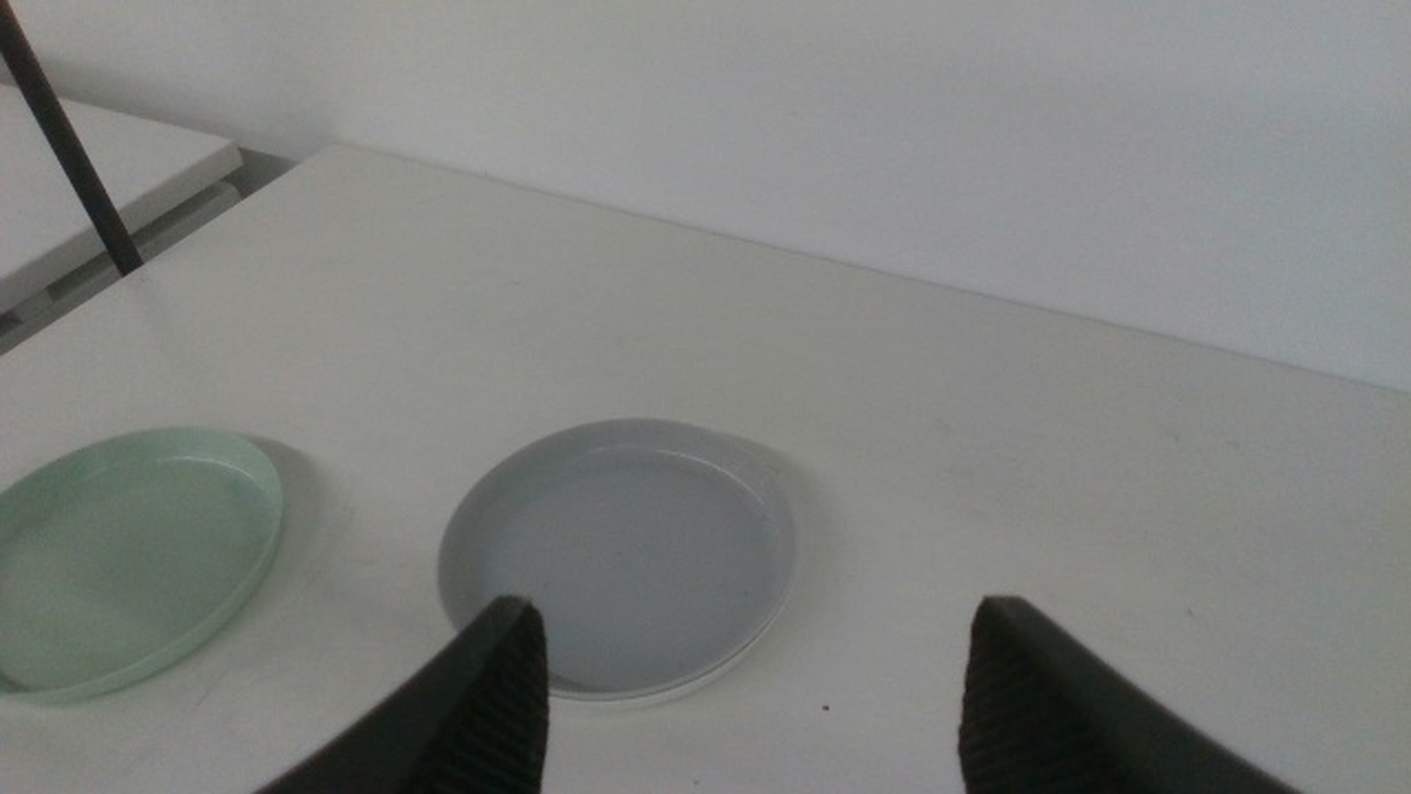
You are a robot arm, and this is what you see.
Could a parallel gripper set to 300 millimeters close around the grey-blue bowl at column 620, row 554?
Yes
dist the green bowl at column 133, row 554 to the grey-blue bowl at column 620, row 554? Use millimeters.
About 278 millimeters apart.
